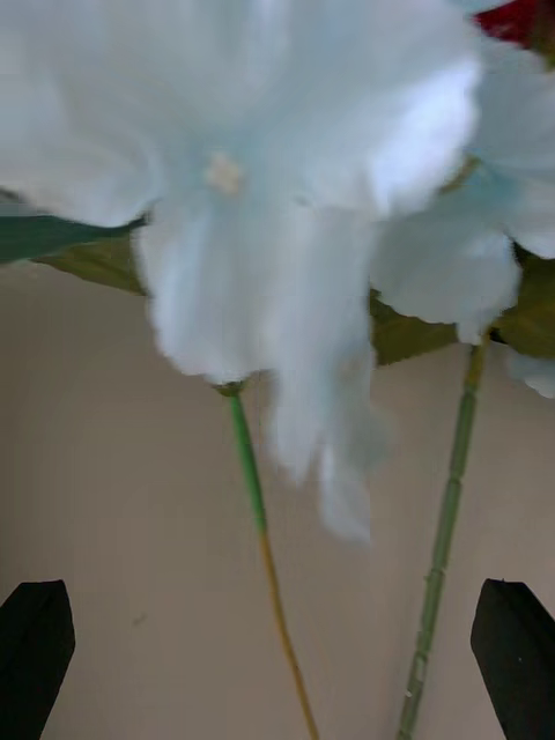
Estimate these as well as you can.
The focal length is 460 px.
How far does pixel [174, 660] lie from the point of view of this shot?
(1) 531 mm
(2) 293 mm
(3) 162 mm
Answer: 3
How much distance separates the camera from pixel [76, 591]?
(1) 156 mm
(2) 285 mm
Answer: 1
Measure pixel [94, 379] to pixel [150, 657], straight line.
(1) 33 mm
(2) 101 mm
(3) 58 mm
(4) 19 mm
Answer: 2
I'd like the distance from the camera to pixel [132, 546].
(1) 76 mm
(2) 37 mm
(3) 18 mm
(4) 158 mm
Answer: 4
